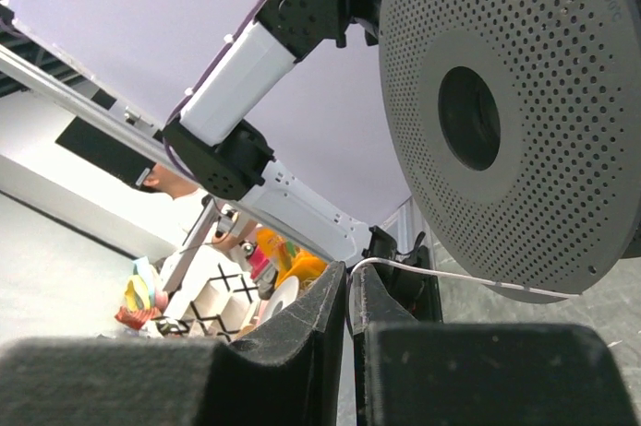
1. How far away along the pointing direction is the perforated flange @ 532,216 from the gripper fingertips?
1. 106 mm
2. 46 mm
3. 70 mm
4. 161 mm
2
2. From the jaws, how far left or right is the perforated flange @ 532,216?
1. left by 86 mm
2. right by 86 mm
2
